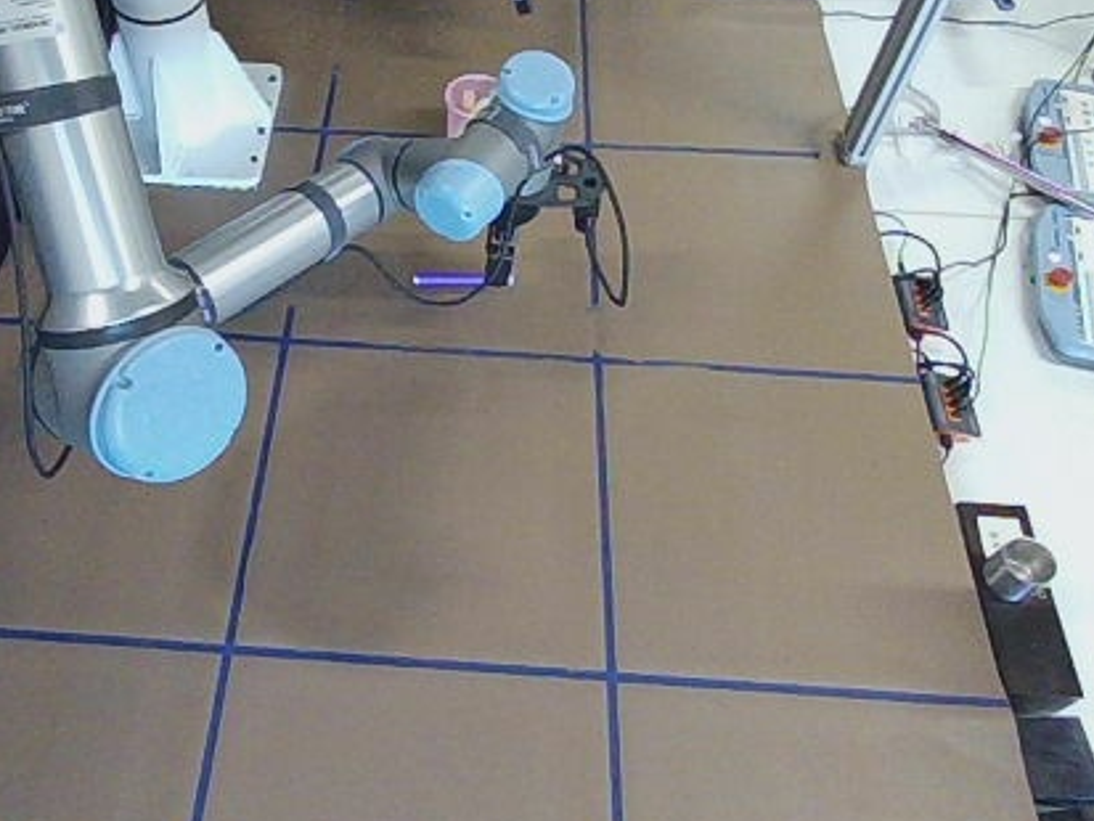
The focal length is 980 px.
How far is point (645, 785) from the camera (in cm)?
94.8
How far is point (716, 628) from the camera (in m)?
1.037
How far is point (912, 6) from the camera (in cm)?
123.8
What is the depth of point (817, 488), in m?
1.130
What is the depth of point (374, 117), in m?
1.502
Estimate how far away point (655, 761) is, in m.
0.958
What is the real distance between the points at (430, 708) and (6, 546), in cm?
50.2
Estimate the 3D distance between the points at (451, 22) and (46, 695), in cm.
120.4
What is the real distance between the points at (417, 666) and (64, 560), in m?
0.407
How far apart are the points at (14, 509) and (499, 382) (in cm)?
58.9
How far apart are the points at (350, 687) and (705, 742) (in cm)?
35.8
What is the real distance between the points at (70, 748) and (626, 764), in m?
0.547
